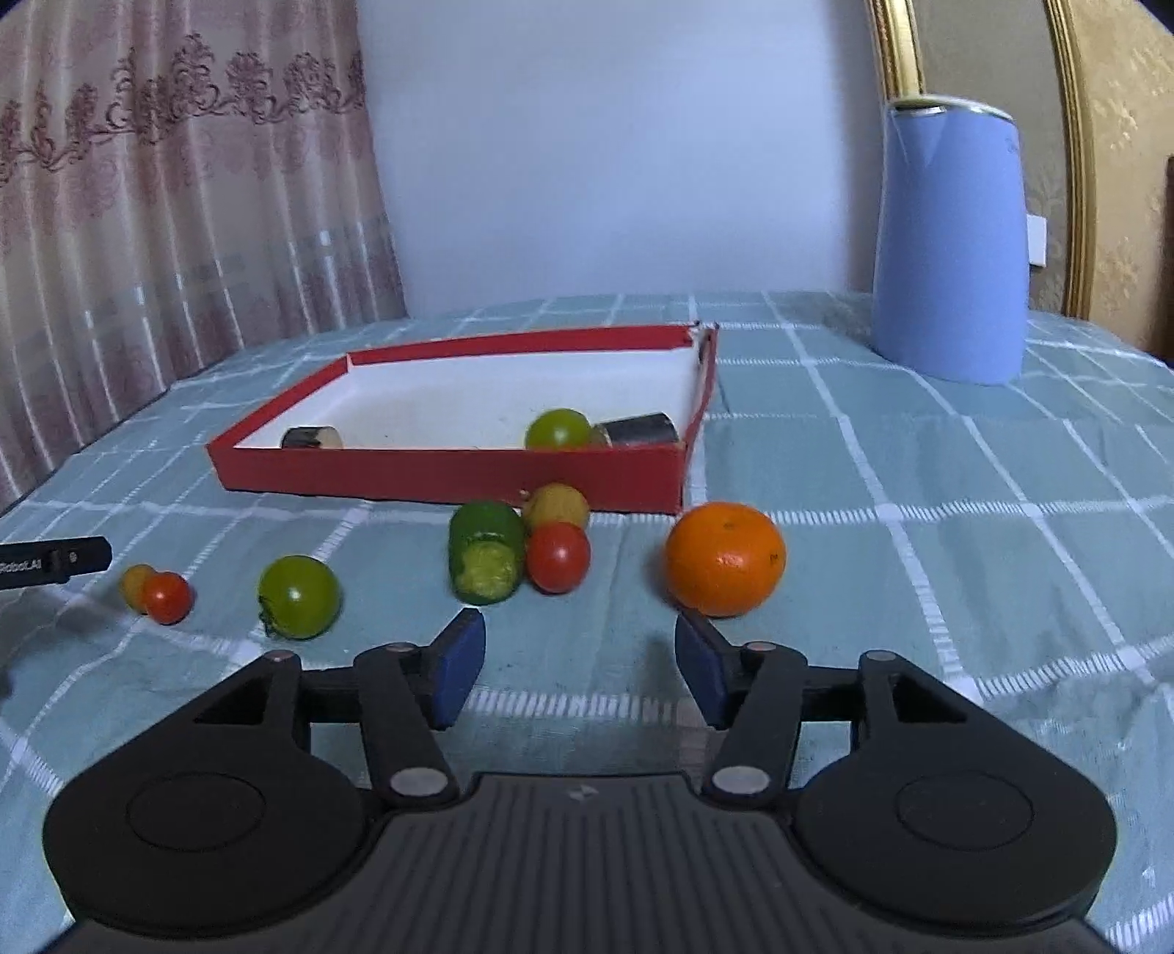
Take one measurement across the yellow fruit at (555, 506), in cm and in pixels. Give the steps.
Real size ≈ 2.6 cm
Endpoints: (523, 508), (588, 505)
Size in pixels = √((588 - 523)² + (508 - 505)²) = 65 px
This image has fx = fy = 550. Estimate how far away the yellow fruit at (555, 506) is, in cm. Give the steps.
Depth = focal length × real size / size in pixels = 550 × 2.6 / 65 = 22.0 cm
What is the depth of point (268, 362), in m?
0.62
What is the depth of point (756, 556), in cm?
17.5
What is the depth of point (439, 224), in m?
1.22
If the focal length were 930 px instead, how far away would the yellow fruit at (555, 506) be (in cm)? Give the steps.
Depth = focal length × real size / size in pixels = 930 × 2.6 / 65 = 37.2 cm
